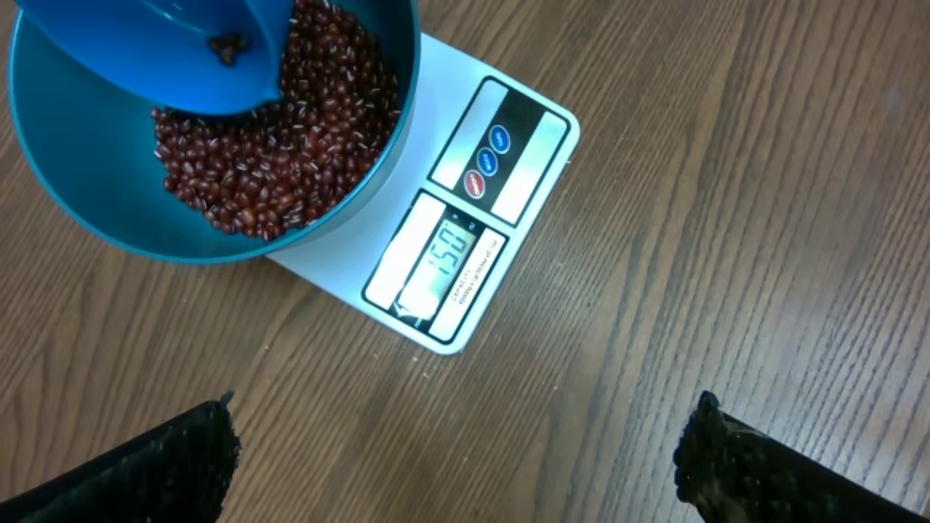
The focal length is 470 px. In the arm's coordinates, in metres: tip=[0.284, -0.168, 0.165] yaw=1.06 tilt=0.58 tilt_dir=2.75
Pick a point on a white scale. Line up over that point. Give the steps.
White scale: at (411, 260)
Going straight down, the gripper lands at: (488, 359)
Gap right in the image ≈ -0.041 m
Gap up in the image ≈ 0.053 m
Image right, in the arm's axes = (cos(yaw), sin(yaw)) = (cos(1.06), sin(1.06)) = (0.489, 0.872)
Image up, in the arm's axes = (-sin(yaw), cos(yaw)) = (-0.872, 0.489)
Move = gap right * image right + gap up * image up = -0.041 * (0.489, 0.872) + 0.053 * (-0.872, 0.489) = (-0.066, -0.010) m
New position = tip + move = (0.284, -0.168) + (-0.066, -0.010) = (0.218, -0.178) m
Distance to move = sqrt((-0.066)^2 + (-0.010)^2) = 0.067 m
Lined up already (within 0.02 m)? 0.067 >= 0.02, so no
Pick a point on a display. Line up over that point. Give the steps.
Display: at (443, 256)
Going straight down, the gripper lands at: (488, 359)
Gap right in the image ≈ -0.024 m
Gap up in the image ≈ 0.055 m
Image right, in the arm's axes = (cos(yaw), sin(yaw)) = (cos(1.06), sin(1.06)) = (0.489, 0.872)
Image up, in the arm's axes = (-sin(yaw), cos(yaw)) = (-0.872, 0.489)
Move = gap right * image right + gap up * image up = -0.024 * (0.489, 0.872) + 0.055 * (-0.872, 0.489) = (-0.060, 0.006) m
New position = tip + move = (0.284, -0.168) + (-0.060, 0.006) = (0.224, -0.162) m
Distance to move = sqrt((-0.060)^2 + 0.006^2) = 0.060 m
Lined up already (within 0.02 m)? 0.060 >= 0.02, so no
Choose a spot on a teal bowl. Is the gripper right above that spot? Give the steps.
Teal bowl: at (85, 128)
Going straight down, the gripper lands at: (488, 359)
Gap right in the image ≈ -0.177 m
Gap up in the image ≈ 0.104 m
Image right, in the arm's axes = (cos(yaw), sin(yaw)) = (cos(1.06), sin(1.06)) = (0.489, 0.872)
Image up, in the arm's axes = (-sin(yaw), cos(yaw)) = (-0.872, 0.489)
Move = gap right * image right + gap up * image up = -0.177 * (0.489, 0.872) + 0.104 * (-0.872, 0.489) = (-0.177, -0.103) m
New position = tip + move = (0.284, -0.168) + (-0.177, -0.103) = (0.107, -0.271) m
Distance to move = sqrt((-0.177)^2 + (-0.103)^2) = 0.205 m
Lined up (within 0.02 m)? 0.205 >= 0.02, so no
